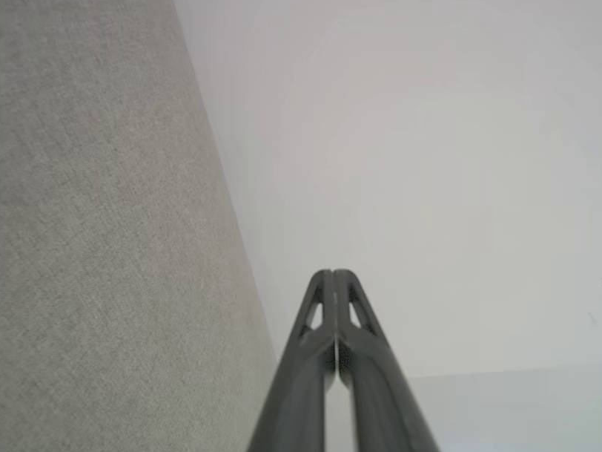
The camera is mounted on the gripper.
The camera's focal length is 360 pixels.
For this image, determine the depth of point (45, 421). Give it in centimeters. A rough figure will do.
about 17cm

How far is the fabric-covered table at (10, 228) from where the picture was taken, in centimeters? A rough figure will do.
about 16cm

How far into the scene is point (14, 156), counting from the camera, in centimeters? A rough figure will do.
about 16cm

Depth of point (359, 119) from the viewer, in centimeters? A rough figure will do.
about 51cm

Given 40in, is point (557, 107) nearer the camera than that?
yep

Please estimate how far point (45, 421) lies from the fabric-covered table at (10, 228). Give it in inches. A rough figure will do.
about 3in

